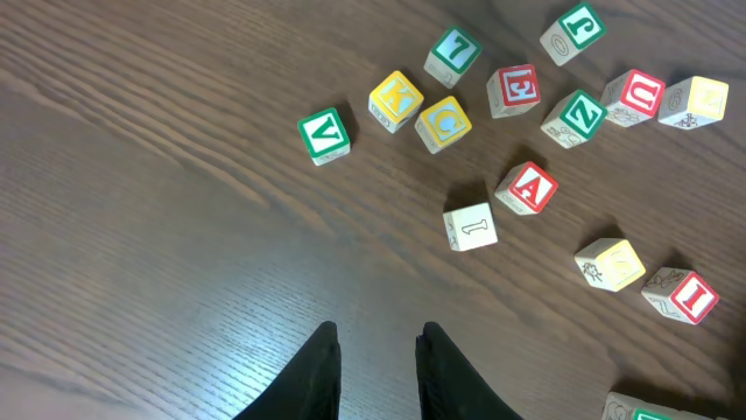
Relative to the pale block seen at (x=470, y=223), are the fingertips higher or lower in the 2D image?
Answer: Lower
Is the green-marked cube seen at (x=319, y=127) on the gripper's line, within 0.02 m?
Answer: Nope
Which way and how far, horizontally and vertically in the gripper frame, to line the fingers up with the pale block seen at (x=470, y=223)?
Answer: 6.9 cm right, 5.8 cm down
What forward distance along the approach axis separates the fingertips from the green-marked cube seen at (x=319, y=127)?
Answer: 20.3 cm
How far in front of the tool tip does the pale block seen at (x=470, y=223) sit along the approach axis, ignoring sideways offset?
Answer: 17.4 cm
